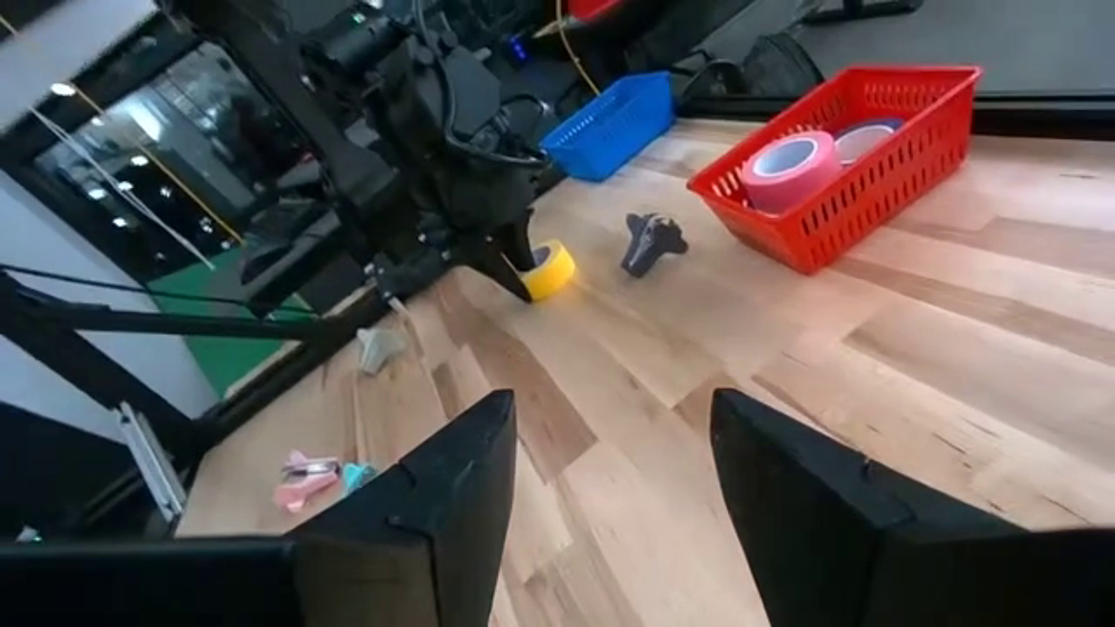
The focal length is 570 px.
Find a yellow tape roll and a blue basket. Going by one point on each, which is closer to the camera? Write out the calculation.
Yellow tape roll: pixel (544, 281), depth ≈ 51.8 cm
Blue basket: pixel (624, 119), depth ≈ 65.6 cm
Comparison: 51.8 < 65.6
Answer: yellow tape roll
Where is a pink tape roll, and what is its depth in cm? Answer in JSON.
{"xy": [791, 168], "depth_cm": 38.4}
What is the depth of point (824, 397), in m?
0.282
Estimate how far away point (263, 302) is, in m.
1.048
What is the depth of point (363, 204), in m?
0.660
